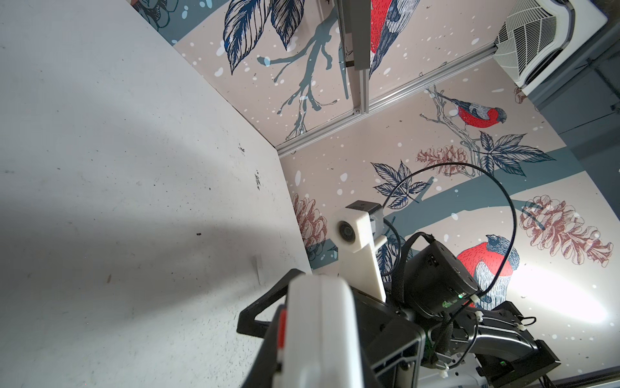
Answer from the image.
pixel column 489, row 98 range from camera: 81.5 centimeters.
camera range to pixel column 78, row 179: 20.5 centimeters.
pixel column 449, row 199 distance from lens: 77.8 centimeters.
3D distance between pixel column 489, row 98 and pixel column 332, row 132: 59.7 centimeters.
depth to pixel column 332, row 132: 96.9 centimeters.
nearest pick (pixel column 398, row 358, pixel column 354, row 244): Pixel column 398, row 358.
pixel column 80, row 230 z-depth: 19.2 centimeters.
